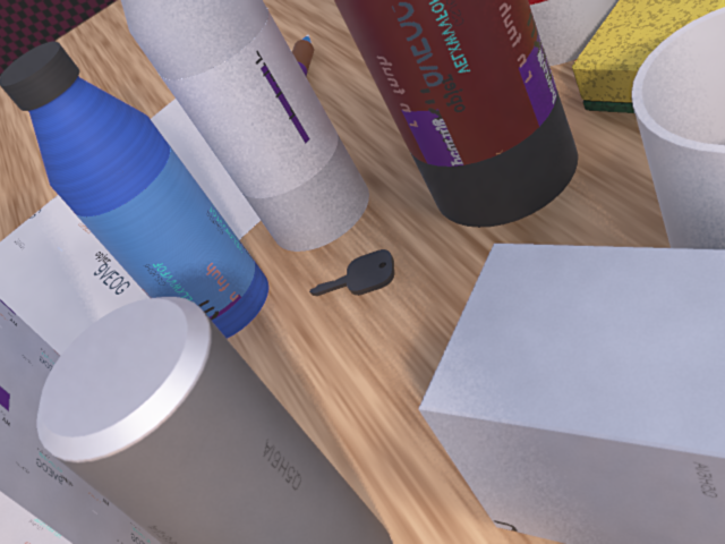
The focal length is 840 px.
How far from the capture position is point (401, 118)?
37.7 centimetres

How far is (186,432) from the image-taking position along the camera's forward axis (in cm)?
21.3

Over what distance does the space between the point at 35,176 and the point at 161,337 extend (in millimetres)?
503

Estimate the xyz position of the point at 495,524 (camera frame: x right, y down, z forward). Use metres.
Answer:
(0.046, 0.088, 0.292)

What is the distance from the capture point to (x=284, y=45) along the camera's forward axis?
15.84 inches

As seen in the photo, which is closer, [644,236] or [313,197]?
[644,236]

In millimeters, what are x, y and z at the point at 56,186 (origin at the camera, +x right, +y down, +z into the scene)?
(-134, -37, 372)

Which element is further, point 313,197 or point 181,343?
point 313,197

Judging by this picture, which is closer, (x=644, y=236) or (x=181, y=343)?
(x=181, y=343)

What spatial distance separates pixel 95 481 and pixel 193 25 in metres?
0.217

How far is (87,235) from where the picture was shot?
0.569m

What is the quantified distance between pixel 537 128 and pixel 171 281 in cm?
18.5

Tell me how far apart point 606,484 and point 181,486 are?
0.116 metres

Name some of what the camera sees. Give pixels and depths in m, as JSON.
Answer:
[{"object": "bottle", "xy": [134, 190], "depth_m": 0.371}, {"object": "key", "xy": [363, 274], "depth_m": 0.414}]

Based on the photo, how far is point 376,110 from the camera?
52.3 cm

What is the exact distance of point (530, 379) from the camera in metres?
0.237

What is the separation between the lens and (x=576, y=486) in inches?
9.56

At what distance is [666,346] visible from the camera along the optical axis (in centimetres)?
22.5
